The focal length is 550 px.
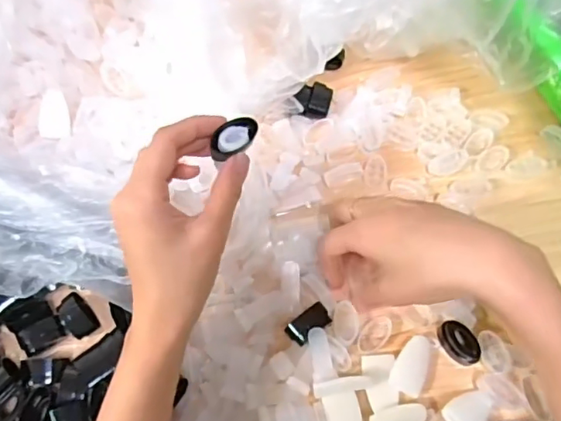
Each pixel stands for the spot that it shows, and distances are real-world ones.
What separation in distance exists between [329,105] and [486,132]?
0.444ft

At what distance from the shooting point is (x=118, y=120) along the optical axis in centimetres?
48.1

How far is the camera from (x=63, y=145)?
461 millimetres

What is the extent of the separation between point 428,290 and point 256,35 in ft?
0.778

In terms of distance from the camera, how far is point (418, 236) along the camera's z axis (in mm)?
347

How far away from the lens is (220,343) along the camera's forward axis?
1.321ft

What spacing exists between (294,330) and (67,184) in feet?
0.661

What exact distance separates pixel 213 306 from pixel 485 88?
1.023 feet

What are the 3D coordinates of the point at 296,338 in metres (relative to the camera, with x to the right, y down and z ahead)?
(0.012, 0.095, 0.407)

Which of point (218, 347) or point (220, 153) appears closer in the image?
point (220, 153)

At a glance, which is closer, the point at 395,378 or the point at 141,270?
the point at 141,270

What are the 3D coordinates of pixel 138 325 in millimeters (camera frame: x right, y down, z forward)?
(-86, 70, 329)

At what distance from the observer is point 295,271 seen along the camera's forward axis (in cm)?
42.5

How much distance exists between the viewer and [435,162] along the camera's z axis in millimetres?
476

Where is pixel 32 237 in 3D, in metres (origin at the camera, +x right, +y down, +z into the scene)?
(-0.177, 0.020, 0.385)

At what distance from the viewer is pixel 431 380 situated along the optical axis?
40.1 centimetres

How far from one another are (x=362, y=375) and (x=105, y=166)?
0.266 meters

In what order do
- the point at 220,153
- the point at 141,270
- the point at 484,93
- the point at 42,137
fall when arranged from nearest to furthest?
the point at 141,270 → the point at 220,153 → the point at 42,137 → the point at 484,93

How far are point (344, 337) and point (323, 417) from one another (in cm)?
5.9

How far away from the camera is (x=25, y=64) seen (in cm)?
49.7

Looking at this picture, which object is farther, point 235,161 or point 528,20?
point 528,20

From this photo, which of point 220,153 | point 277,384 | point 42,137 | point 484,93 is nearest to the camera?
point 220,153

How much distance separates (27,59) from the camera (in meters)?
0.505
